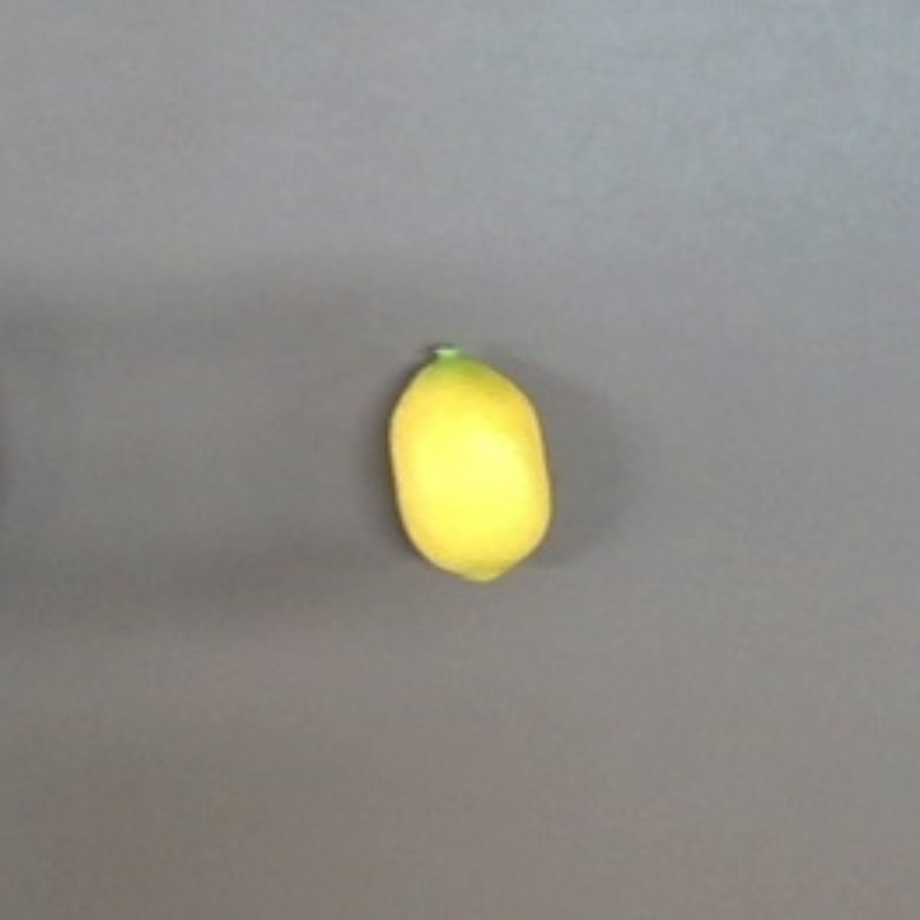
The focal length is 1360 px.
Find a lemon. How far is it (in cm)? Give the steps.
Location: (470, 480)
Endpoints: (452, 346), (485, 578)
Size in the image = √((485 − 452)² + (578 − 346)²) = 234 px
Physical size ≈ 9.4 cm
Depth = focal length × physical size / size in the image = 1360 × 9.4 / 234 = 54.6 cm
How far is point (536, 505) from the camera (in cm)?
52.4
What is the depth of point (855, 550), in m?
0.580
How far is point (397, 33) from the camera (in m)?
0.534
